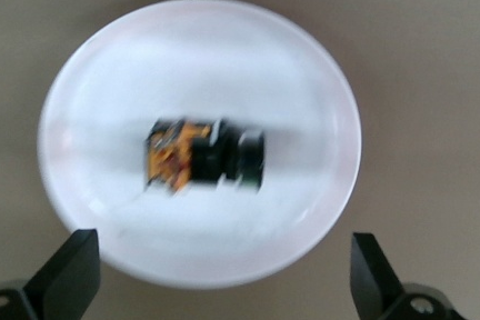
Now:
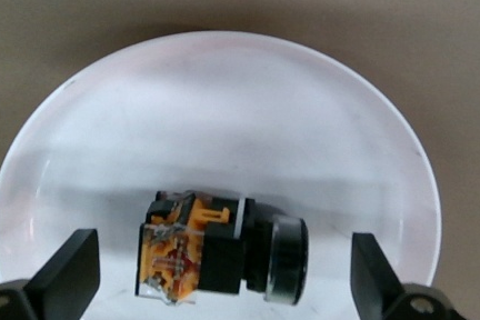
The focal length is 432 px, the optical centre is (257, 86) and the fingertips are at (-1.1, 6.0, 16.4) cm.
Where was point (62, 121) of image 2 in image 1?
[85, 72]
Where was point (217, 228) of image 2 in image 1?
[200, 139]
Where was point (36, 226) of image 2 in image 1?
[71, 150]
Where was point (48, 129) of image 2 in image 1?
[74, 78]
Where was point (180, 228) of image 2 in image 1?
[174, 140]
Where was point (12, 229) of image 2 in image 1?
[55, 153]
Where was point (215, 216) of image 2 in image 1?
[198, 132]
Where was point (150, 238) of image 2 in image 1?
[153, 148]
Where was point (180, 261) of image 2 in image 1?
[175, 163]
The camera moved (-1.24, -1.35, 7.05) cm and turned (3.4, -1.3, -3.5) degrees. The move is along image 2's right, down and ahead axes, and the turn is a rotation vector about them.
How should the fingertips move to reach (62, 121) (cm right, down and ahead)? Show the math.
Match in image 1: (85, 72)
Lens distortion: small
Without the rotation = (85, 72) rotated by (-3.4, 1.3, 3.5) degrees = (97, 88)
Disparity in x = 97 − 62 = 35 px
Pixels from centre = 97 − 257 = -160 px
Depth = (focal length × move right − pixels from centre × move ahead) / disparity = (432 × (-1.24) − (-160) × 7.05) / 35 = (-535.68 − (-1128)) / 35 = 592.32 / 35 = 16.9 cm
Right of the camera = (x − centre x) × depth / focal length = (62 − 257) × 16.9 / 432 = -7.6 cm
Down from the camera = (y − centre y) × depth / focal length = (121 − 86) × 16.9 / 432 = 1.4 cm
Offset = (right, down, depth) − fingertips = (-7.6, 1.4, 16.9) − (-1.1, 6.0, 16.4) = (-6.5, -4.6, 0.5) cm
Between the fingers? no
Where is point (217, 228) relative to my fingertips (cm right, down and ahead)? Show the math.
Match in image 1: (200, 139)
Lens distortion: small
Without the rotation = (200, 139) rotated by (-3.4, 1.3, 3.5) degrees = (206, 162)
Disparity in y = 162 − 228 = -66 px
Pixels from centre = 162 − 86 = 76 px
Depth = (focal length × move down − pixels from centre × move ahead) / disparity = (432 × (-1.35) − 76 × 7.05) / (-66) = (-583.2 − 535.8) / (-66) = -1119 / (-66) = 17.0 cm
Right of the camera = (x − centre x) × depth / focal length = (217 − 257) × 17.0 / 432 = -1.6 cm
Down from the camera = (y − centre y) × depth / focal length = (228 − 86) × 17.0 / 432 = 5.6 cm
Offset = (right, down, depth) − fingertips = (-1.6, 5.6, 17.0) − (-1.1, 6.0, 16.4) = (-0.5, -0.4, 0.6) cm
Between the fingers? maybe
